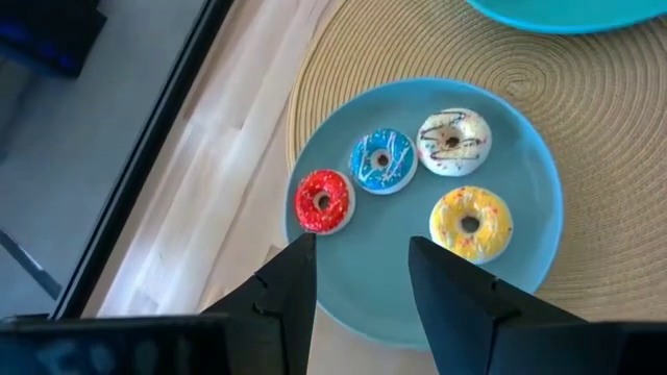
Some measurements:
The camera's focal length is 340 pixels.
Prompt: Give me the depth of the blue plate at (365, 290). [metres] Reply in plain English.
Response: Estimated at 0.242 m.

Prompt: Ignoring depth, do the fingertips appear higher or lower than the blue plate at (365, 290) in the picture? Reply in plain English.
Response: The fingertips are higher in the picture.

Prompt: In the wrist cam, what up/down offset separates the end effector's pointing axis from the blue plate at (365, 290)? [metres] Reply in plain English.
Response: I'd say 0.094 m down.

